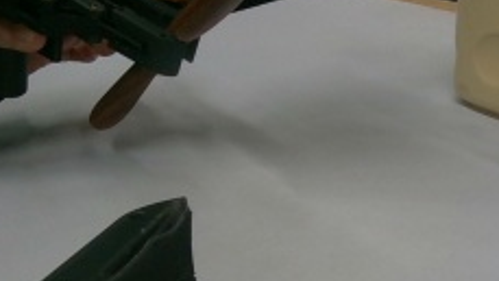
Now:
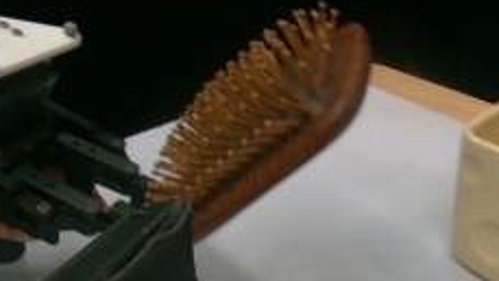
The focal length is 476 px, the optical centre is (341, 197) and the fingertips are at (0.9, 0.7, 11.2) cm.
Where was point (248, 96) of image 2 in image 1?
out of view
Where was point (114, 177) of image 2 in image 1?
out of view
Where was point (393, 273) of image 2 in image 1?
[394, 114]
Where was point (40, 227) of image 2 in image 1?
[43, 18]
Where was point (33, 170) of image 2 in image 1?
out of view
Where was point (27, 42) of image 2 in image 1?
out of view
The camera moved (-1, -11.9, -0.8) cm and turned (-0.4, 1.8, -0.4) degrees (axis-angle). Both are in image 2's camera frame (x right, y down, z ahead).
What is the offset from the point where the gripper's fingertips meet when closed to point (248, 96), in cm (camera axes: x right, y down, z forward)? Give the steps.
Match in image 1: out of view, so can't triangulate
Depth ≈ 20.3 cm
Right of the camera = (x - centre x) * depth / focal length = (248 - 341) * 20.3 / 476 = -4.0 cm
Down from the camera = (y - centre y) * depth / focal length = (96 - 197) * 20.3 / 476 = -4.3 cm
Offset = (right, down, depth) - fingertips = (-4.0, -4.3, 20.3) - (0.9, 0.7, 11.2) = (-4.9, -5.0, 9.1) cm
Would closing now pinch that exact spot? no
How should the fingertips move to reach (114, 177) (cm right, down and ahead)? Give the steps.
Match in image 1: out of view, so can't triangulate
Depth ≈ 27.3 cm
Right of the camera = (x - centre x) * depth / focal length = (114 - 341) * 27.3 / 476 = -13.0 cm
Down from the camera = (y - centre y) * depth / focal length = (177 - 197) * 27.3 / 476 = -1.1 cm
Offset = (right, down, depth) - fingertips = (-13.0, -1.1, 27.3) - (0.9, 0.7, 11.2) = (-13.9, -1.8, 16.1) cm
Would closing now pinch that exact spot? no
